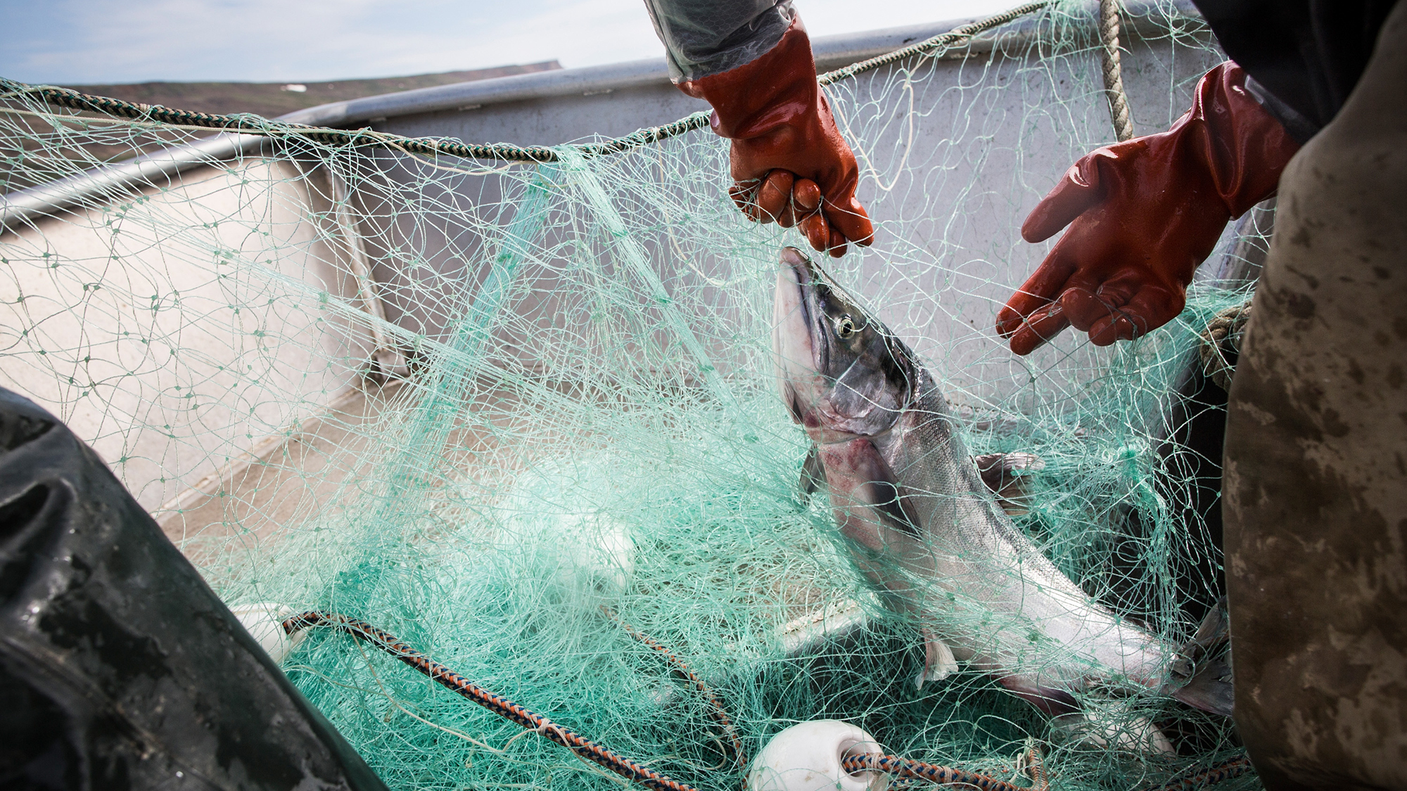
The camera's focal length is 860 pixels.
So how far away from us is the red rubber glove at 1145,219 in this picture, in centimeters?
About 56.9 cm
